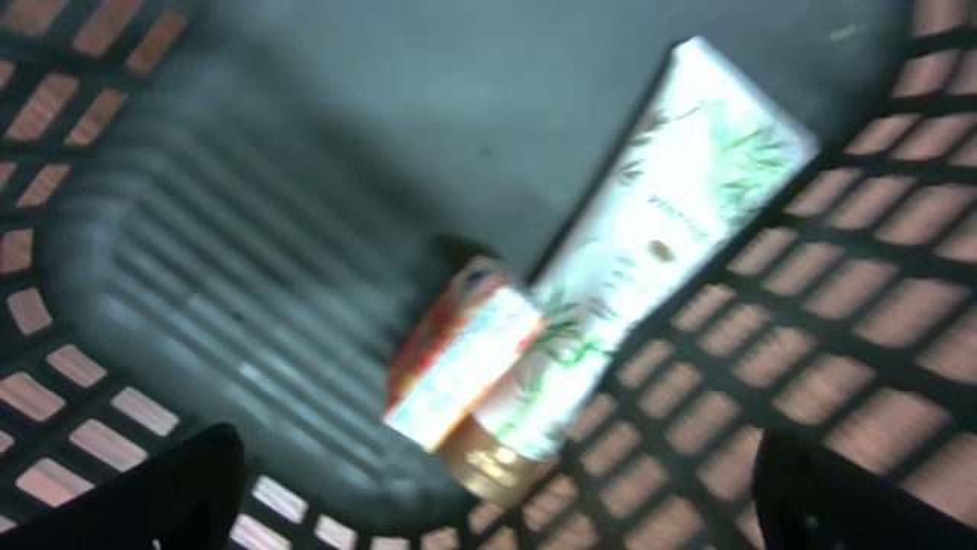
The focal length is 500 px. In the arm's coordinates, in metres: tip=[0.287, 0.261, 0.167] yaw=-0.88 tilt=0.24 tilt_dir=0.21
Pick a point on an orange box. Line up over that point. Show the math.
Orange box: pixel (483, 321)
Going straight down, the gripper lands at: (458, 300)
Offset right in the picture ≈ 0.008 m
Offset up in the picture ≈ -0.006 m
Picture right, in the arm's axes = (cos(yaw), sin(yaw)) = (cos(-0.88), sin(-0.88)) = (0.637, -0.771)
Picture up, in the arm's axes = (-sin(yaw), cos(yaw)) = (0.771, 0.637)
Move = offset right * picture right + offset up * picture up = 0.008 * (0.637, -0.771) + (-0.006) * (0.771, 0.637) = (0.000, -0.010) m
Goal = tip + move = (0.287, 0.261) + (0.000, -0.010) = (0.287, 0.251) m
Length of the move = sqrt(0.000^2 + (-0.010)^2) = 0.010 m
Lined up already (within 0.02 m)? 0.010 < 0.02, so yes
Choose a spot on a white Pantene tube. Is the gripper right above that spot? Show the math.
White Pantene tube: pixel (718, 150)
Going straight down, the gripper lands at: (458, 300)
Offset right in the picture ≈ 0.112 m
Offset up in the picture ≈ 0.058 m
Picture right, in the arm's axes = (cos(yaw), sin(yaw)) = (cos(-0.88), sin(-0.88)) = (0.637, -0.771)
Picture up, in the arm's axes = (-sin(yaw), cos(yaw)) = (0.771, 0.637)
Move = offset right * picture right + offset up * picture up = 0.112 * (0.637, -0.771) + 0.058 * (0.771, 0.637) = (0.116, -0.049) m
Goal = tip + move = (0.287, 0.261) + (0.116, -0.049) = (0.403, 0.212) m
Length of the move = sqrt(0.116^2 + (-0.049)^2) = 0.126 m
Lined up (within 0.02 m)? 0.126 >= 0.02, so no
